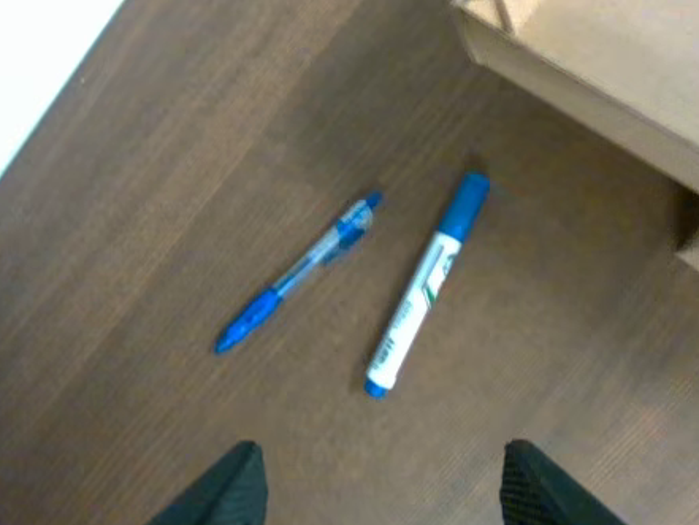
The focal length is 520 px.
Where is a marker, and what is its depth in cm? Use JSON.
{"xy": [460, 216], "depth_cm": 29.0}
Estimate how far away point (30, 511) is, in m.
0.364
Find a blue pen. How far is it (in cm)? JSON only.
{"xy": [351, 226], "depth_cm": 30.9}
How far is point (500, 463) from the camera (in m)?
0.295
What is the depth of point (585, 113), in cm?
20.6
